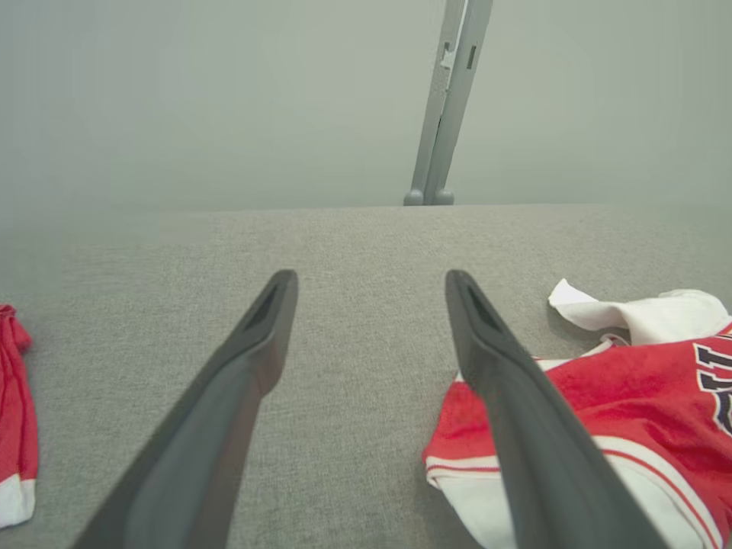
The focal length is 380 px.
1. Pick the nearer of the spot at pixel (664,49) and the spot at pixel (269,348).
spot at pixel (269,348)
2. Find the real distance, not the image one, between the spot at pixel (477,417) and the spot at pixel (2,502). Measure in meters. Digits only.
0.230
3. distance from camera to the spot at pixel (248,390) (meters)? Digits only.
0.073
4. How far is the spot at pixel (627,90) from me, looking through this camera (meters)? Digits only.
0.689
